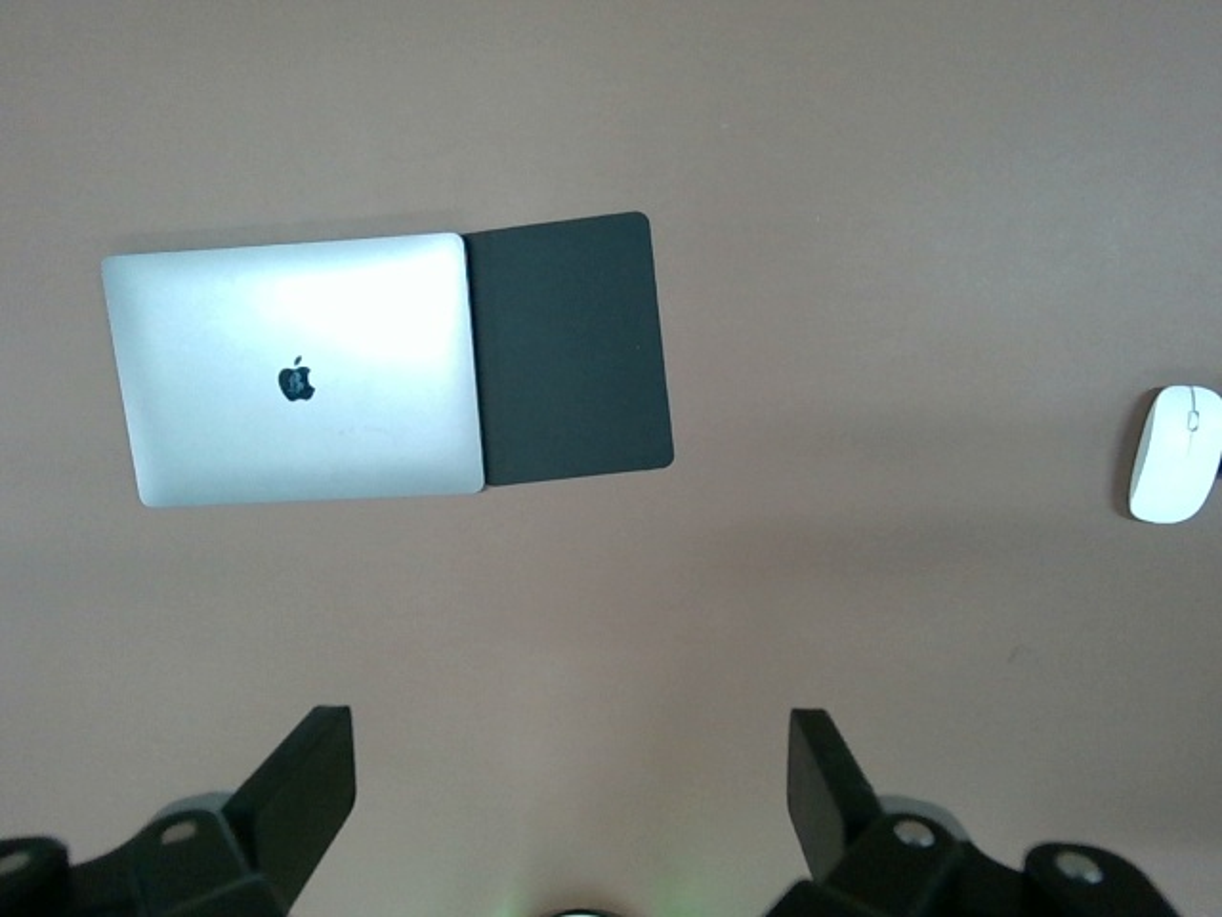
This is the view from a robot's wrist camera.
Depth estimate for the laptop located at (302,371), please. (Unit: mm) Roughly 608 mm
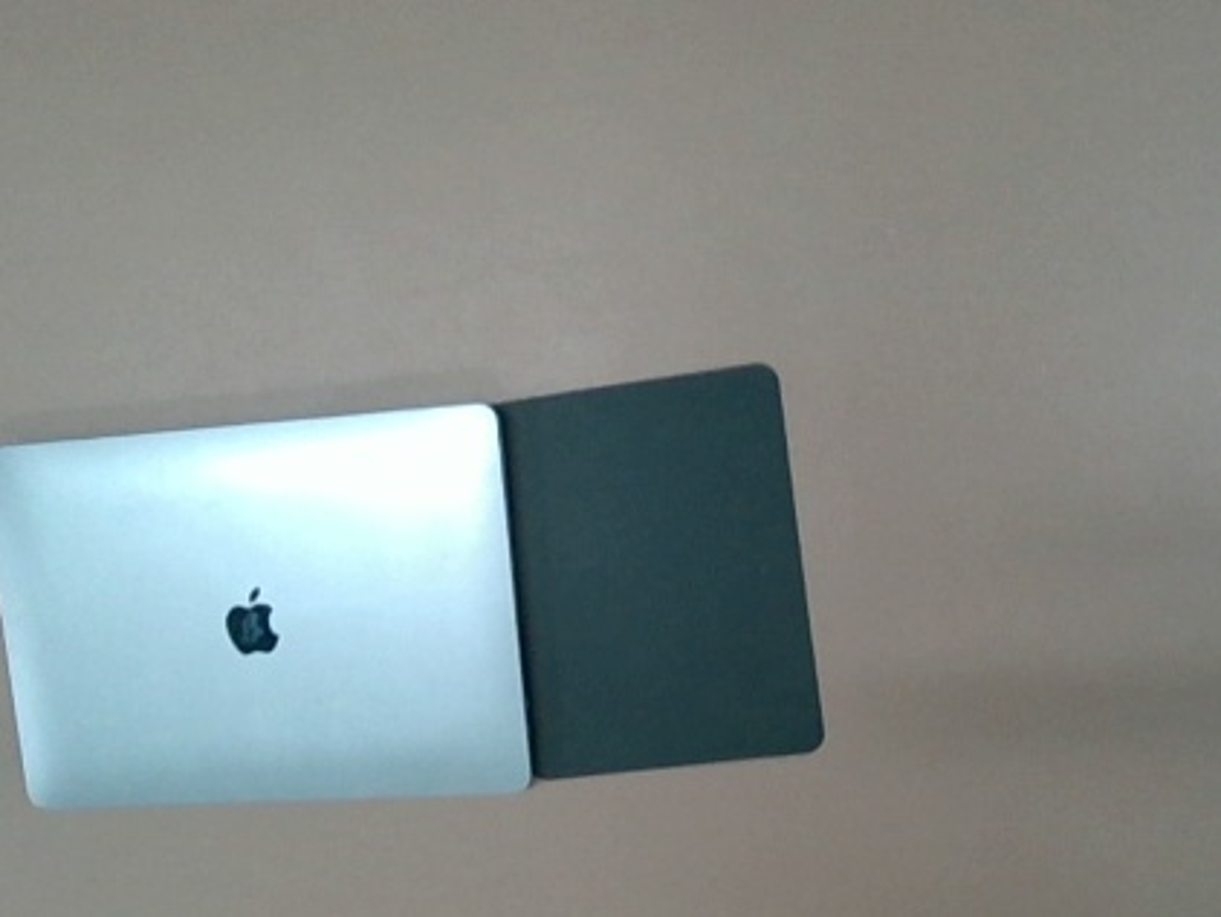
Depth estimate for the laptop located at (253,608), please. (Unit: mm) Roughly 619 mm
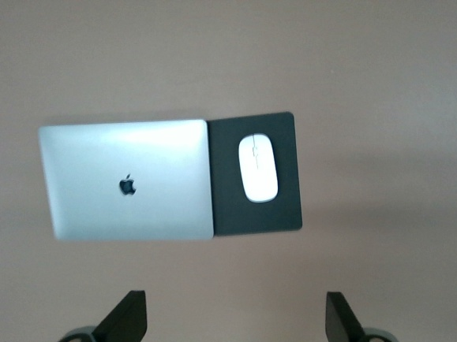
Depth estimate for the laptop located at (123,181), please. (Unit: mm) Roughly 541 mm
